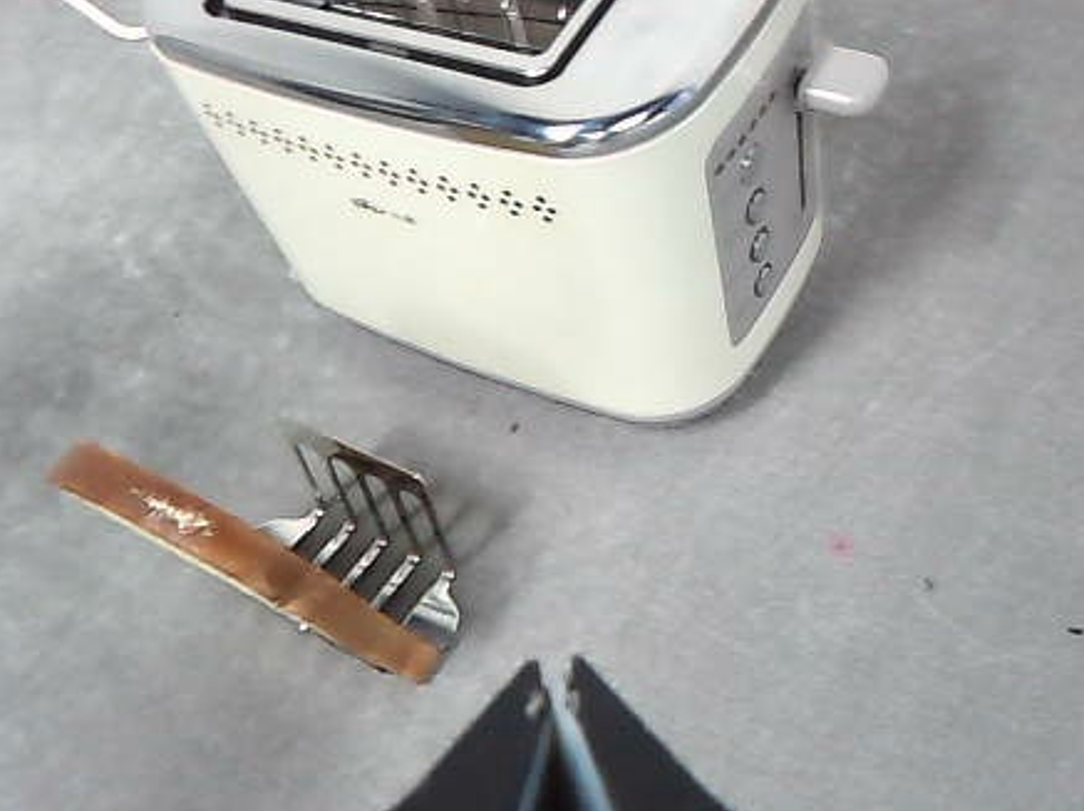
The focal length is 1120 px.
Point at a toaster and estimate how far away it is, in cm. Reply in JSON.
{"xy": [537, 142], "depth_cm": 35.4}
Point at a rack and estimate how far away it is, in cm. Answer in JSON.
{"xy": [375, 541], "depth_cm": 49.4}
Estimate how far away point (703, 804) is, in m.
0.095
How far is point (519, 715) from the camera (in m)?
0.112
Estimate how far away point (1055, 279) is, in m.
0.492
